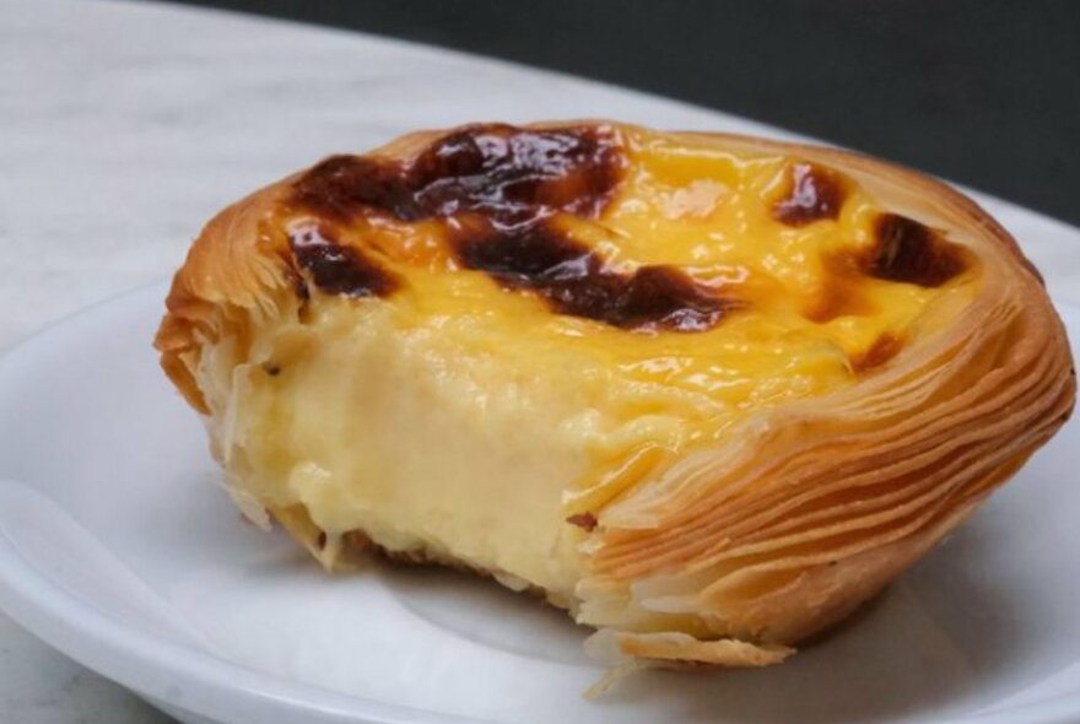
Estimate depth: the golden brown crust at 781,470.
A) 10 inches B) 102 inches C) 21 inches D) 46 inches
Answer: A
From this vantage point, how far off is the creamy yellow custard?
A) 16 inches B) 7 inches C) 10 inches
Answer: C
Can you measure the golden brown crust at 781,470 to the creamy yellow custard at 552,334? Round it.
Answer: 1 inch
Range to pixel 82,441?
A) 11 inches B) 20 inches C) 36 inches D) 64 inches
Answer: A
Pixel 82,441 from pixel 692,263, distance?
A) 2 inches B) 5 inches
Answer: A
